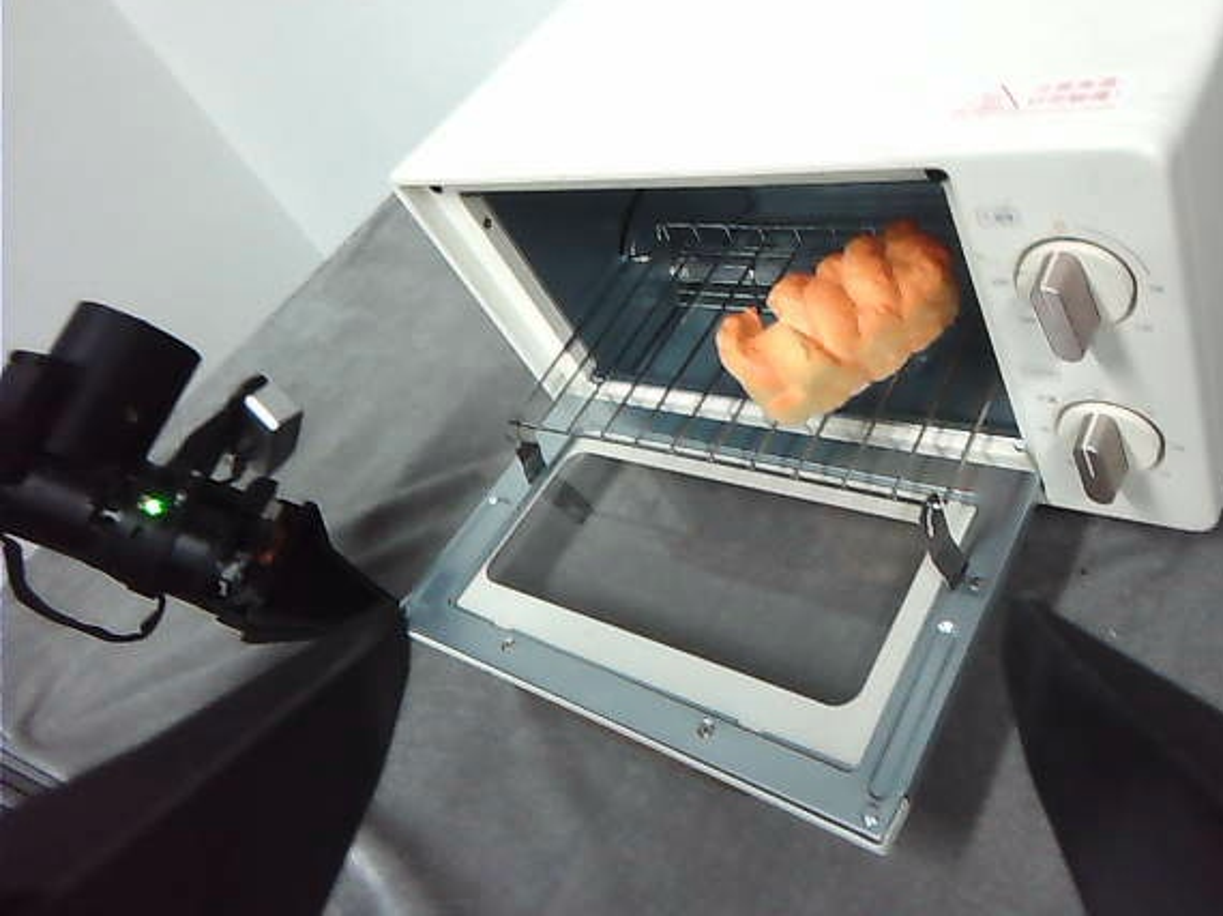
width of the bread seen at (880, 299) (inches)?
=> 2.0
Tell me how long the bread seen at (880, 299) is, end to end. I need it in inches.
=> 4.0
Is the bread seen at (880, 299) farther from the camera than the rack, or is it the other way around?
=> rack
